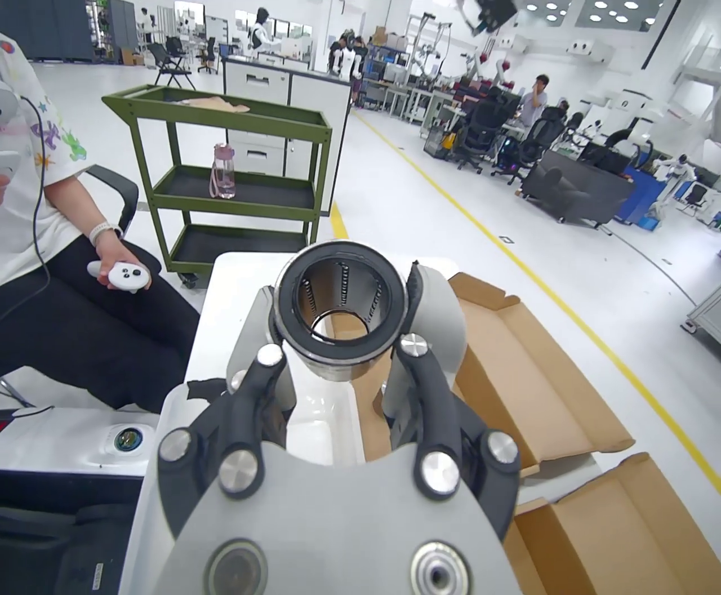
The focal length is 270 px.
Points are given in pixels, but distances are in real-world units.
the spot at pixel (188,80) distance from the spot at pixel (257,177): 3.77 m
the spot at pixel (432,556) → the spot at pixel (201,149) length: 3.16 m
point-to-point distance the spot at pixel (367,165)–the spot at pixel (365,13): 3.54 m
